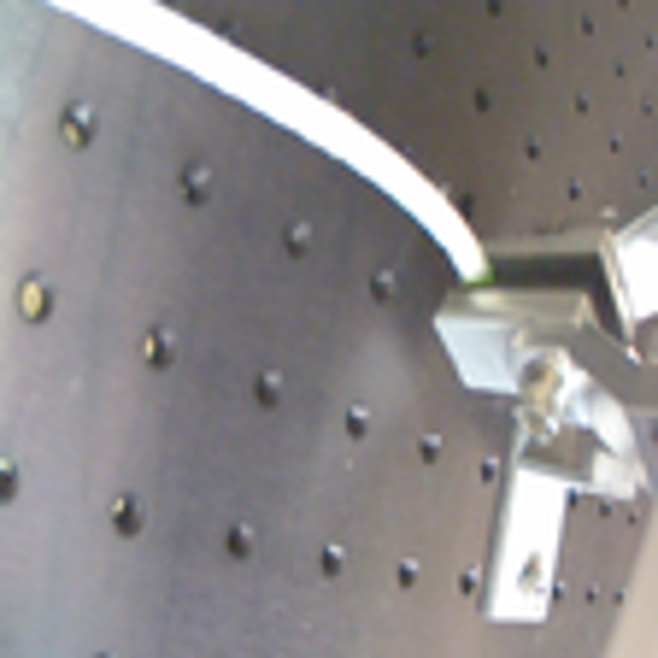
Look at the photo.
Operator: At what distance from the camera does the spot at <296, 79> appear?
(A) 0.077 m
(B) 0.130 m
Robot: B
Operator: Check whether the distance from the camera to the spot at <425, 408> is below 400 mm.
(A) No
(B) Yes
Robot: B
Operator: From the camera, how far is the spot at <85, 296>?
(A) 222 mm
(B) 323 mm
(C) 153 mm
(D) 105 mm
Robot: D
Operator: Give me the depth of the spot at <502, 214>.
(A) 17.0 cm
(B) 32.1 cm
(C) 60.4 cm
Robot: A
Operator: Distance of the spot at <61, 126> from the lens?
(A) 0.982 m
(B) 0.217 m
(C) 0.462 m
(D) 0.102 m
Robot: D
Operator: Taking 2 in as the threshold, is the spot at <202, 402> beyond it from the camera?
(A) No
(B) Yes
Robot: B
